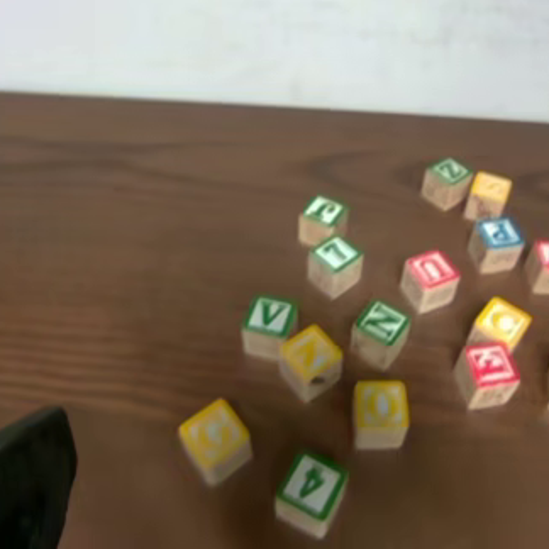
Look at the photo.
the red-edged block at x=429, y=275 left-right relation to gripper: right
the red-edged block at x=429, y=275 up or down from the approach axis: down
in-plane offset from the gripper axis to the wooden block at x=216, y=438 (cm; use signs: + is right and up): [-7, -16]
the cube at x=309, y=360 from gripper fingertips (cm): 25
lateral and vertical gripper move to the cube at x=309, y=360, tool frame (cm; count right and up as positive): [-2, -14]
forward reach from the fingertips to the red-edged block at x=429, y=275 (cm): 27
